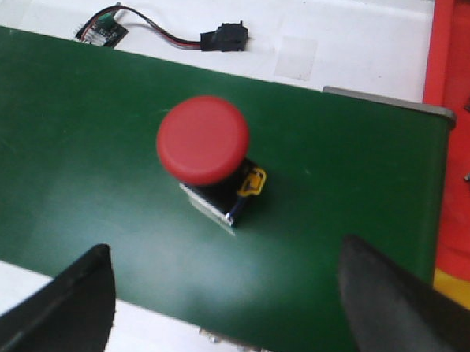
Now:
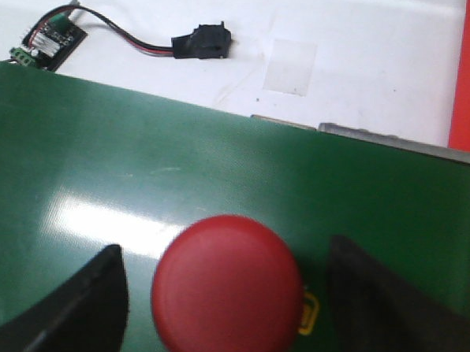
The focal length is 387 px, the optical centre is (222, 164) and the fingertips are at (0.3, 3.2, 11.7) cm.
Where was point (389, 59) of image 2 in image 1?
[375, 52]
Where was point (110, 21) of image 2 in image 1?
[149, 19]
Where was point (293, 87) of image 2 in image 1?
[299, 73]
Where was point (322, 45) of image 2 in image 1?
[322, 41]
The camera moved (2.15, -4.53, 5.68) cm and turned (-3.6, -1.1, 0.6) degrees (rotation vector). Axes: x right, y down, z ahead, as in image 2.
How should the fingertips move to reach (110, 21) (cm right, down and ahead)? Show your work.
In image 1: (149, 19)
Lens distortion: small
Without the rotation = (149, 19) rotated by (3.6, 1.1, -0.6) degrees = (153, -8)
Disparity in x = 153 - 110 = 43 px
Pixels from centre = 153 - 222 = -69 px
Depth = (focal length × move right - pixels from centre × move ahead) / disparity = (387 × 2.15 - (-69) × 5.68) / 43 = (832.05 - (-391.92)) / 43 = 1223.97 / 43 = 28.5 cm
Right of the camera ≈ -8.1 cm
Down from the camera ≈ -10.4 cm
Offset = (right, down, depth) - fingertips = (-8.1, -10.4, 28.5) - (0.3, 3.2, 11.7) = (-8.4, -13.6, 16.8) cm
Between the fingers? no
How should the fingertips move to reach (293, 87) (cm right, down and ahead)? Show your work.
In image 1: (299, 73)
Lens distortion: small
Without the rotation = (299, 73) rotated by (3.6, 1.1, -0.6) degrees = (307, 46)
Disparity in y = 46 - 87 = -41 px
Pixels from centre = 46 - 164 = -118 px
Depth = (focal length × move down - pixels from centre × move ahead) / disparity = (387 × (-4.53) - (-118) × 5.68) / (-41) = (-1753.11 - (-670.24)) / (-41) = -1082.87 / (-41) = 26.4 cm
Right of the camera = (x - centre x) × depth / focal length = (293 - 222) × 26.4 / 387 = 4.8 cm
Down from the camera = (y - centre y) × depth / focal length = (87 - 164) × 26.4 / 387 = -5.3 cm
Offset = (right, down, depth) - fingertips = (4.8, -5.3, 26.4) - (0.3, 3.2, 11.7) = (4.5, -8.5, 14.7) cm
Between the fingers? no
